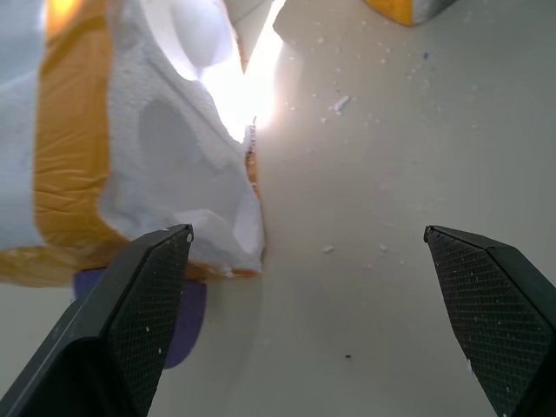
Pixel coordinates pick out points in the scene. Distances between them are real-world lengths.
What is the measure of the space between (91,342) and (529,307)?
7.7cm

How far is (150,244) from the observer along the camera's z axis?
0.080 m

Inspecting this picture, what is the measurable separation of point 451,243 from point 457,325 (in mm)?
21

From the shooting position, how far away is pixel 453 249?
89 mm

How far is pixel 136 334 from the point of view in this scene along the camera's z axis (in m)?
0.066

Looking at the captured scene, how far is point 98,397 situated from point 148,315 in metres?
0.017

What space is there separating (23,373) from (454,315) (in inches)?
3.64

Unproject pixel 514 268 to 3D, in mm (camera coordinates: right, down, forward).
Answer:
(49, 12, 70)

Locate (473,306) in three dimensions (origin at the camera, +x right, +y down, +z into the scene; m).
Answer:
(0.046, 0.023, 0.079)

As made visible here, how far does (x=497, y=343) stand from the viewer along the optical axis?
0.071m

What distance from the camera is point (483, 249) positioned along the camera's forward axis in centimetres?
7.6

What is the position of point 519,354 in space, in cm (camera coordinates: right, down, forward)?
(4.6, 2.7, 6.4)

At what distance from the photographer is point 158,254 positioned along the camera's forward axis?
7.8 cm

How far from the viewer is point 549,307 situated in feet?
0.199

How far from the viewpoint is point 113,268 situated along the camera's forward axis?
2.81 inches

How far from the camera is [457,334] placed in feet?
0.284
